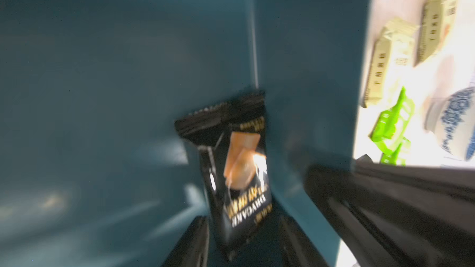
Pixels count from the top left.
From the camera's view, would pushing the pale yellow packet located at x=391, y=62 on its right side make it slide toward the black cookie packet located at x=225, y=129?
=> yes
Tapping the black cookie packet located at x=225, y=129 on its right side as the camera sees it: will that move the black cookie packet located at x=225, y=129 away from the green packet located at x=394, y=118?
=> yes
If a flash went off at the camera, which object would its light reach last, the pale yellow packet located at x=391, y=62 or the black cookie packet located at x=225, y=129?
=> the pale yellow packet
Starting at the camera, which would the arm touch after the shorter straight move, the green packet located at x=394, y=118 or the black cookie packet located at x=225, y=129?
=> the black cookie packet
